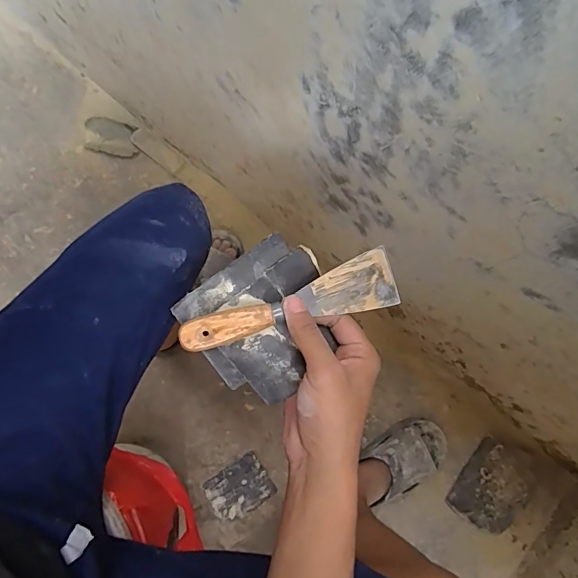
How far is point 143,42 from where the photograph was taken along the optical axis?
72.0cm

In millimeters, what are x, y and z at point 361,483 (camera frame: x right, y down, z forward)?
(124, 331, 768)

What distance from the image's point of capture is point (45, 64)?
109.8 cm

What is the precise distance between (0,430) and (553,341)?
58.6 cm

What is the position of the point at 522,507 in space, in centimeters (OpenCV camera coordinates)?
(43.6, 40.8, 83.7)

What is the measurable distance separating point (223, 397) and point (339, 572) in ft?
2.021

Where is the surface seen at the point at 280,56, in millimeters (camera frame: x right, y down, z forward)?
(-8, -247, 498)

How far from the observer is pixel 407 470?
31.49 inches

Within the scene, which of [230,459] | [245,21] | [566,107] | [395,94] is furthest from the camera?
[230,459]

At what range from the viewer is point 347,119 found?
49.5 cm

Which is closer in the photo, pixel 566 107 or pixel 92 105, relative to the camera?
pixel 566 107

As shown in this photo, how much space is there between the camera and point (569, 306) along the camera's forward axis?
46.6 cm

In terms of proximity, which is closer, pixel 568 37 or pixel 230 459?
pixel 568 37

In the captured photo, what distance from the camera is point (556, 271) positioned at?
435 millimetres

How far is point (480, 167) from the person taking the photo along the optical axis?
406 mm

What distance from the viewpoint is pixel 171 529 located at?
2.046ft

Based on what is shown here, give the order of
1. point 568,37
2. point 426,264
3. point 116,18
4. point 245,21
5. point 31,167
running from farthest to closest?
1. point 31,167
2. point 116,18
3. point 426,264
4. point 245,21
5. point 568,37

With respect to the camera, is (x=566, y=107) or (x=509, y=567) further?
(x=509, y=567)

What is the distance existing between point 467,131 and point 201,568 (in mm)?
464

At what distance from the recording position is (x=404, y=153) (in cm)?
46.9

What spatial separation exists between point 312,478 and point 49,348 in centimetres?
25.5

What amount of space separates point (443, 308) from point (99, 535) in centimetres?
53.2

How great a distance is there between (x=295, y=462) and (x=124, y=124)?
3.082ft
